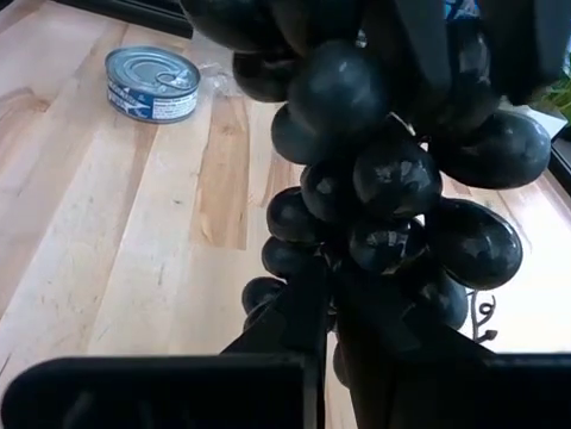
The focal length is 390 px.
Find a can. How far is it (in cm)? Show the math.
Location: (154, 76)
Opposite edges: (108, 85), (198, 85)
Size in pixels = 198 - 108 = 90 px
Real size ≈ 7.8 cm
Distance = focal length * real size / size in pixels = 390 * 7.8 / 90 = 33.8 cm
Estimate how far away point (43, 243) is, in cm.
24.4
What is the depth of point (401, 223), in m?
0.09
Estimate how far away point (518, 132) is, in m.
0.08
